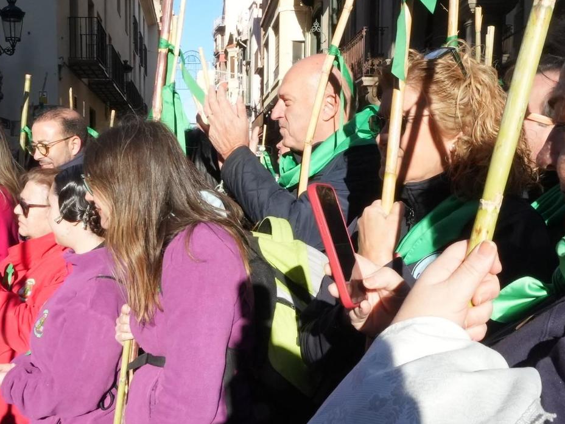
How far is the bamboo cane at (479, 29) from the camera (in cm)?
333.9
